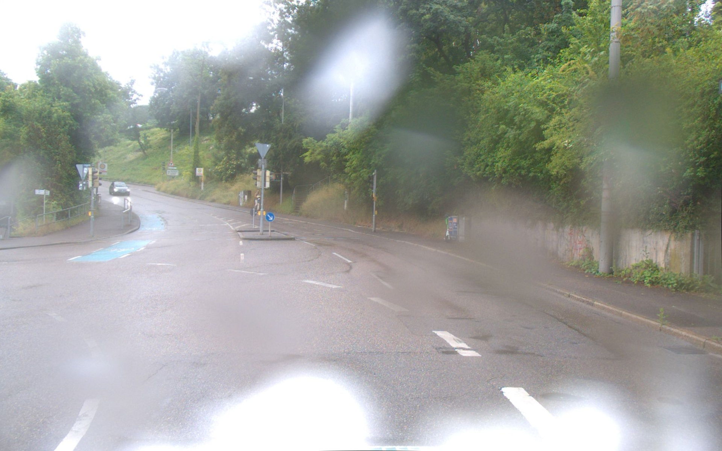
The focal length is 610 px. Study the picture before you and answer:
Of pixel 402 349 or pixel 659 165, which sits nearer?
pixel 402 349

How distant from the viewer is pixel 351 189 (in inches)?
1659

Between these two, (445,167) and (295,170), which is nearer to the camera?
(445,167)

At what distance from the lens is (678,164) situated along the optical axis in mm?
12422

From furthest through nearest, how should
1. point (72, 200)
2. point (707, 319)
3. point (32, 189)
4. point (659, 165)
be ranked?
point (72, 200), point (32, 189), point (659, 165), point (707, 319)

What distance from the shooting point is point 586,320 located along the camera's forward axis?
9710 mm

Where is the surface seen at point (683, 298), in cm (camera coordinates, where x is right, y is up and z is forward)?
(585, -135, 1120)

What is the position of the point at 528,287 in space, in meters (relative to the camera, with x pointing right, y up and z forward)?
(3.55, -1.38, 13.38)

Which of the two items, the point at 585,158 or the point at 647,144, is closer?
the point at 647,144

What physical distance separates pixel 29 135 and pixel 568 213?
28736mm

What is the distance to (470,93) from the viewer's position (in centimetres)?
2589

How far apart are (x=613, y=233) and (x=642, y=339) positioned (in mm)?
7578

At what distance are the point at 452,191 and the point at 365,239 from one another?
16.5ft

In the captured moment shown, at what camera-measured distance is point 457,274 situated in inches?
617

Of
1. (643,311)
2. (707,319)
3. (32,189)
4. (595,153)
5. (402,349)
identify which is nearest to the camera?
(402,349)

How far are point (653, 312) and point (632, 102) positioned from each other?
4539 mm

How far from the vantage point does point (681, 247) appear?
12.8m

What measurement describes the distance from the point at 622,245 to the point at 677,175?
307cm

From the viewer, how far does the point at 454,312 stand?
10.1 meters

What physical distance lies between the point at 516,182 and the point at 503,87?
3012mm

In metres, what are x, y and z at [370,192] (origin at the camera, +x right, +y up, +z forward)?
(0.21, 1.70, 36.79)

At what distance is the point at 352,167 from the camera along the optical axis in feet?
123

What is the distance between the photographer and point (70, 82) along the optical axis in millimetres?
35874
